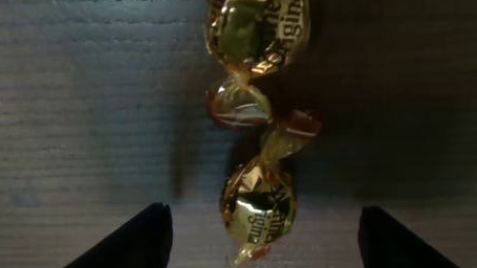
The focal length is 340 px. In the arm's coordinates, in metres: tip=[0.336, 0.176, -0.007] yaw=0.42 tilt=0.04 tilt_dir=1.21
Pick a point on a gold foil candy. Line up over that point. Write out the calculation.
Gold foil candy: pixel (258, 201)
Spot straight below the gripper: (270, 206)
Gap right in the picture: about -0.004 m
Gap up in the picture: about 0.008 m
Picture right, in the arm's axes = (cos(yaw), sin(yaw)) = (cos(0.42), sin(0.42)) = (0.913, 0.408)
Picture up, in the arm's axes = (-sin(yaw), cos(yaw)) = (-0.408, 0.913)
Move = gap right * picture right + gap up * picture up = -0.004 * (0.913, 0.408) + 0.008 * (-0.408, 0.913) = (-0.007, 0.006) m
Target = tip + move = (0.336, 0.176) + (-0.007, 0.006) = (0.329, 0.182) m
Length of the move = sqrt((-0.007)^2 + 0.006^2) = 0.009 m
Already lined up (within 0.02 m)? 0.009 < 0.02, so yes
